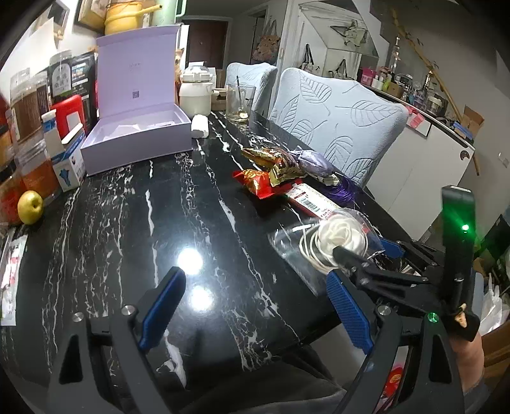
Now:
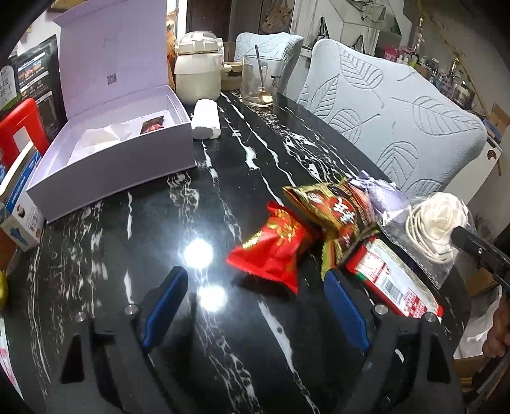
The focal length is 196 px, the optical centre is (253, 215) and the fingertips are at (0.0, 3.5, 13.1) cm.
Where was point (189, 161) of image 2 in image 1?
[188, 146]
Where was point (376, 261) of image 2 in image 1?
[298, 190]
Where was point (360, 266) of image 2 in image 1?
[287, 192]
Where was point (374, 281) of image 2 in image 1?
[295, 198]
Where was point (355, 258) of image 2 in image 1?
[283, 188]
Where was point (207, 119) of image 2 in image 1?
[201, 126]
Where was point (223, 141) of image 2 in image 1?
[210, 139]
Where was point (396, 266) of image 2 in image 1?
[315, 195]
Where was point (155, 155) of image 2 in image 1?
[168, 140]
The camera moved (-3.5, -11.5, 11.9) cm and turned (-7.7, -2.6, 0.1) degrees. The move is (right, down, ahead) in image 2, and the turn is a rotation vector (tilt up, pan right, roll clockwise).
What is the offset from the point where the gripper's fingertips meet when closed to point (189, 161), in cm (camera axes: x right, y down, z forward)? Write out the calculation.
Same point in image 1: (188, 146)
Lens distortion: too large to triangulate
Depth by eye ≈ 21.0 cm
Right of the camera ≈ -7.4 cm
Down from the camera ≈ -6.1 cm
From the fingertips = (right, down, depth) - fingertips = (-7.4, -6.1, 21.0) - (0.0, 3.5, 13.1) = (-7.4, -9.6, 7.9) cm
Would closing now pinch that exact spot? no
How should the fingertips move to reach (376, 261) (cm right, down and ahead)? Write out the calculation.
Same point in image 1: (298, 190)
Lens distortion: too large to triangulate
Depth by eye ≈ 14.9 cm
Right of the camera ≈ 11.1 cm
Down from the camera ≈ 4.2 cm
From the fingertips = (right, down, depth) - fingertips = (11.1, 4.2, 14.9) - (0.0, 3.5, 13.1) = (11.1, 0.7, 1.8) cm
Would closing now pinch that exact spot? no
